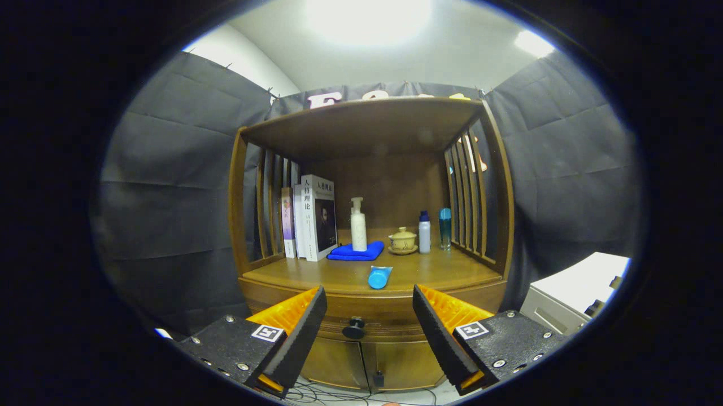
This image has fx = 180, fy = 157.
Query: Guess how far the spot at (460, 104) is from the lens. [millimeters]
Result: Around 287mm.
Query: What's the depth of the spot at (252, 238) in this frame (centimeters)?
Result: I'd estimate 91.7cm.
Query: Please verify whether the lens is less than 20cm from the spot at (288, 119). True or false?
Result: False
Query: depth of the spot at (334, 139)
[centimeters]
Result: The depth is 47.2cm.
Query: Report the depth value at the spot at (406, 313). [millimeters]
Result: It's about 263mm away.
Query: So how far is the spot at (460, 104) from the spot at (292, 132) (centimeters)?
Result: About 39.1cm, straight-line.
